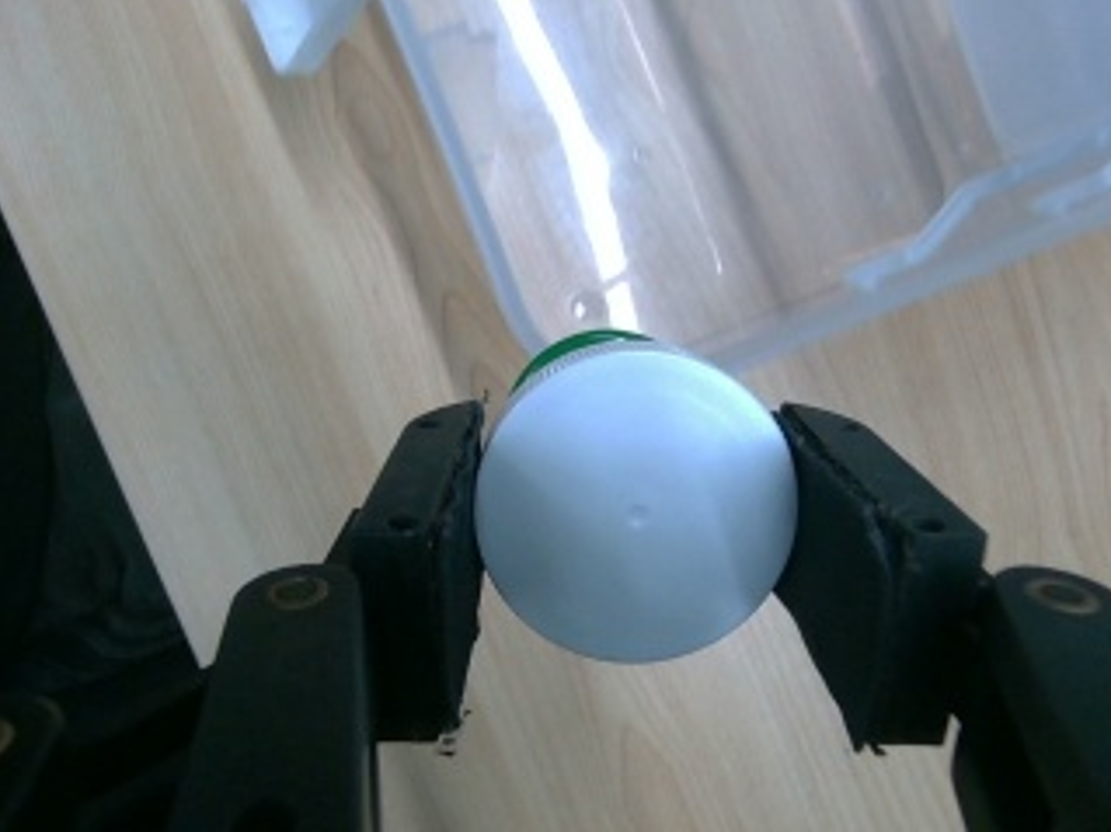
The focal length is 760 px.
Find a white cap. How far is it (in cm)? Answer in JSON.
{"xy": [639, 471], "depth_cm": 8.9}
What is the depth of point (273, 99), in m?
0.27
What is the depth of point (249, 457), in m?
0.27
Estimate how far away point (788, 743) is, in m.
0.29
